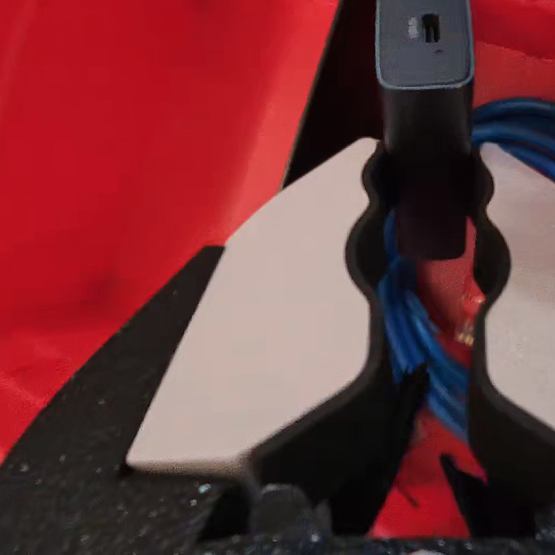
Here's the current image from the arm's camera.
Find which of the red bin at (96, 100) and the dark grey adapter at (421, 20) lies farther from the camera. red bin
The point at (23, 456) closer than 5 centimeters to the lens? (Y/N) N
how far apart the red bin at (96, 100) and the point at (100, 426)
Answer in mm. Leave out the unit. 238
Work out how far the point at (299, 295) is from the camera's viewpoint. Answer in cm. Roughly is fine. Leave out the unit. 9
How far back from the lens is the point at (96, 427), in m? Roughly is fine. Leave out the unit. 0.08
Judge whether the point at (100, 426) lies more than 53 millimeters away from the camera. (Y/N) Y
